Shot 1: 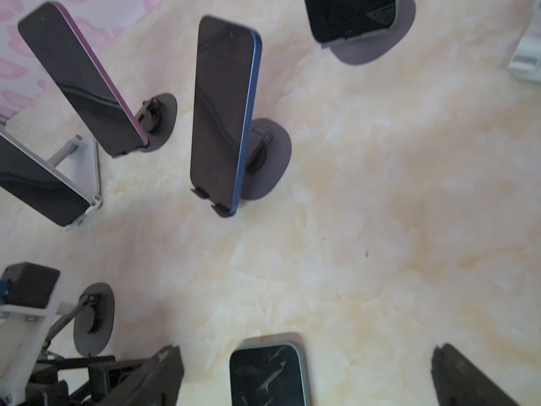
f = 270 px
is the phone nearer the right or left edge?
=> left
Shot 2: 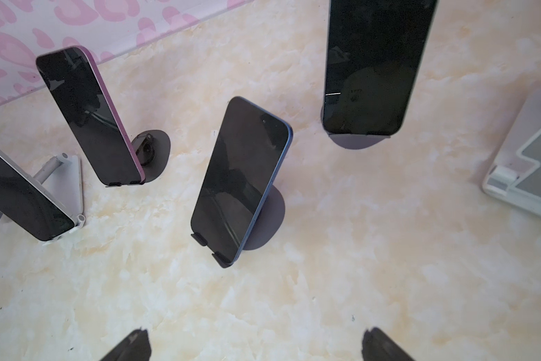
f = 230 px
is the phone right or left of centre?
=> left
